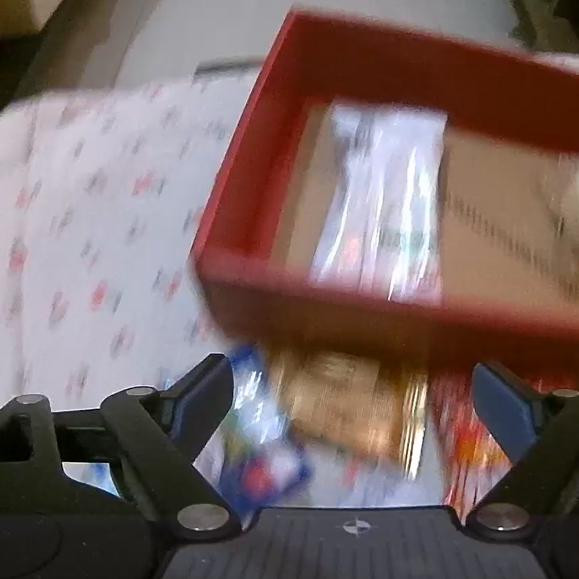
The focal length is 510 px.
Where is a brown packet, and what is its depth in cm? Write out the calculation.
Location: (366, 406)
Opposite edges: (274, 392), (424, 426)
Span in the image = sqrt((424 - 274)^2 + (426 - 392)^2) = 154 px
True span: about 7.0 cm
Depth = focal length * true span / span in the image = 510 * 7.0 / 154 = 23.2 cm
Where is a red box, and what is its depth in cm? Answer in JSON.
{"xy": [498, 94], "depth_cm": 31.5}
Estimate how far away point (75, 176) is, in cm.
27.3
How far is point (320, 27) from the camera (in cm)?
29.2
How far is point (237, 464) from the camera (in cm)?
19.7
